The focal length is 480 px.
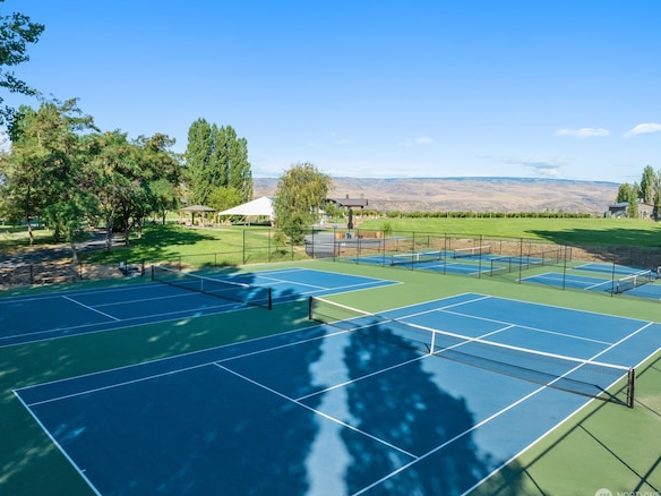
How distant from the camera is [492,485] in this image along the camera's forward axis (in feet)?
26.5

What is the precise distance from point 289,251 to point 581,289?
23640 mm

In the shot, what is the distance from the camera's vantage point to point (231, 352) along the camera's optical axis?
49.9 feet

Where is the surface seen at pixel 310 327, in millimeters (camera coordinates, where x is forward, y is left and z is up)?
(18289, 762, -3055)

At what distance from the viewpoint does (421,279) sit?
104ft

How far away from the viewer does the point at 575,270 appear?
38192 millimetres

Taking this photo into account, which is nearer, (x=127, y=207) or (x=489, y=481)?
(x=489, y=481)

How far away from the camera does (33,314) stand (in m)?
20.0

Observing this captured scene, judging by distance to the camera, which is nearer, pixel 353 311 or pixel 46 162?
pixel 353 311

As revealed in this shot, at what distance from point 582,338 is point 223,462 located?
47.7ft

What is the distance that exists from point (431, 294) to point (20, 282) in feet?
75.7

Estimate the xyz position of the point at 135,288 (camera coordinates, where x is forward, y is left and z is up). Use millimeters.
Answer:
(26377, 10853, -2237)

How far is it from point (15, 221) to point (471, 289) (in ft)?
132

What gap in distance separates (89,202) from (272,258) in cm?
1449

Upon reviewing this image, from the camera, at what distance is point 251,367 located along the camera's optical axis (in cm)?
1381

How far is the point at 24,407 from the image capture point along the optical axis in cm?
1086

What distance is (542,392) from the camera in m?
12.4

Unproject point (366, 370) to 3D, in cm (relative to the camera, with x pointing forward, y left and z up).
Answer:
(1348, -100, -346)

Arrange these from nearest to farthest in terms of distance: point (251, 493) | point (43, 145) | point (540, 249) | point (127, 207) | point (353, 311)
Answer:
point (251, 493)
point (353, 311)
point (43, 145)
point (127, 207)
point (540, 249)

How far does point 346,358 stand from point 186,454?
6.59 m

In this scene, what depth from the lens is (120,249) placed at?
40.2 meters

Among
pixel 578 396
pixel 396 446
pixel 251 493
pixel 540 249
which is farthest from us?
pixel 540 249
